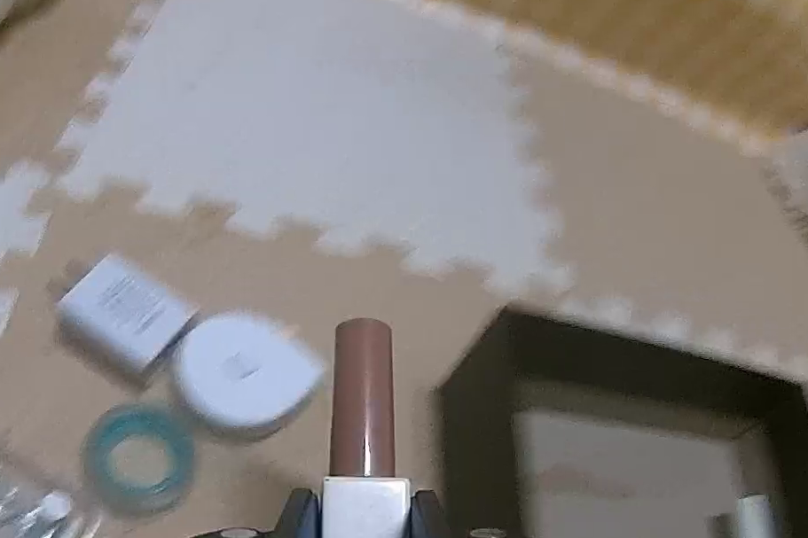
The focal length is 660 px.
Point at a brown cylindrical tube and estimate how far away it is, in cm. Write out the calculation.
Location: (364, 410)
Opposite edges: (333, 397), (393, 397)
Size in the image = 393 - 333 = 60 px
Actual size: about 1.4 cm
Depth = focal length * actual size / size in the image = 660 * 1.4 / 60 = 15.4 cm
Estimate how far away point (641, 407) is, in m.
0.314
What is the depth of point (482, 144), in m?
0.428
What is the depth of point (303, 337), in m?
0.300
